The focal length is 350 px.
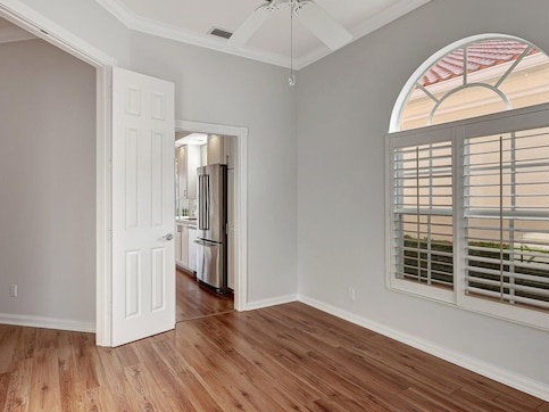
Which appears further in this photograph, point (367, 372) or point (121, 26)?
point (121, 26)

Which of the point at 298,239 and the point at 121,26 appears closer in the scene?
the point at 121,26

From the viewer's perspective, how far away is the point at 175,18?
134 inches

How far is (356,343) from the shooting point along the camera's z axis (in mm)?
3261

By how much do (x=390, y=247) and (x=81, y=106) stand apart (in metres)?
3.37

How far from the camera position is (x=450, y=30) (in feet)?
9.46

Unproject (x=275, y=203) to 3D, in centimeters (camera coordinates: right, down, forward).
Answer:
(1, -4, 443)

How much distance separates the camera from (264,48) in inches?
161

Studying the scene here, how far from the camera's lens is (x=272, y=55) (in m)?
4.25

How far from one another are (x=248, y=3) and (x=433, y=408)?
3.50m

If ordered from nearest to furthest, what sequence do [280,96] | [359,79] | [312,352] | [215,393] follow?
[215,393]
[312,352]
[359,79]
[280,96]

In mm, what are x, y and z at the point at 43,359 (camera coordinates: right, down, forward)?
(-1922, 1272, 2813)

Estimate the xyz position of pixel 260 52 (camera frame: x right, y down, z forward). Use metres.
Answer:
(-0.17, -1.83, 4.17)

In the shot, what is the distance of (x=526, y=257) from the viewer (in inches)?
96.6

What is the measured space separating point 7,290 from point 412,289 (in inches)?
162

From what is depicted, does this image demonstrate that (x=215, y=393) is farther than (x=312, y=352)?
No

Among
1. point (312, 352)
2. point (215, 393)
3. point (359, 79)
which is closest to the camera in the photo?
point (215, 393)

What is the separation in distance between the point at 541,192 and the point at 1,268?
4896 mm

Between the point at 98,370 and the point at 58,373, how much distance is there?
0.28 metres

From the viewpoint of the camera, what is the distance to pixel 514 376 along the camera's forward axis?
2.53 metres

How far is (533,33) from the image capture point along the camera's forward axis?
2.43m

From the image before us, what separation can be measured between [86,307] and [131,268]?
77 centimetres

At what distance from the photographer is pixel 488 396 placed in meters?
2.41
